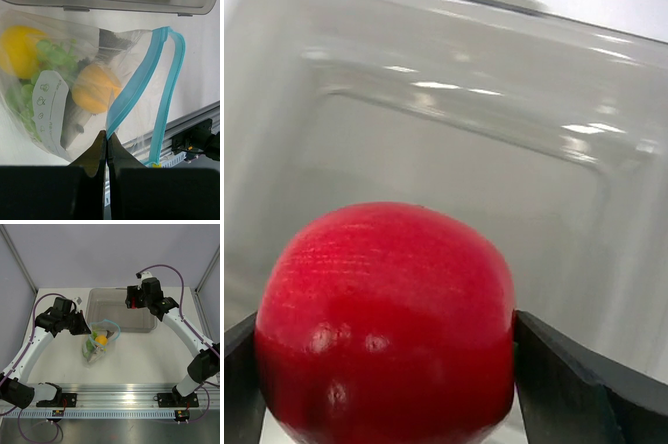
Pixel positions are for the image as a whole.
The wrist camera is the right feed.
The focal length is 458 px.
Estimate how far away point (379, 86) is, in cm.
44.4
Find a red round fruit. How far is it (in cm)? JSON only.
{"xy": [384, 333], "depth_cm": 10.1}
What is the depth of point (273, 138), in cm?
45.5
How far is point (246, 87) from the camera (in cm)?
44.5
